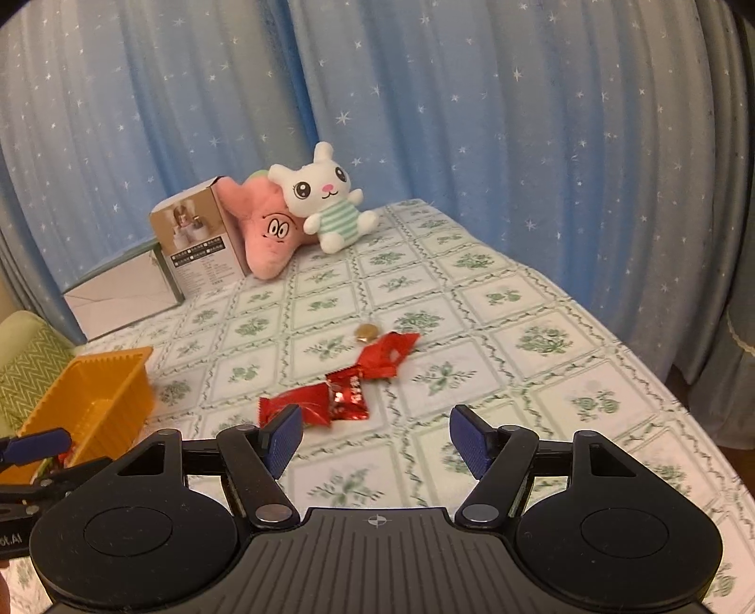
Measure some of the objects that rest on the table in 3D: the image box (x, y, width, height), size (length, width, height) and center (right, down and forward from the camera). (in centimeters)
1. red snack packet: [326, 367, 43, 53], [4.6, 3.1, 1.6], [-2.7, 7.6, 30.1] cm

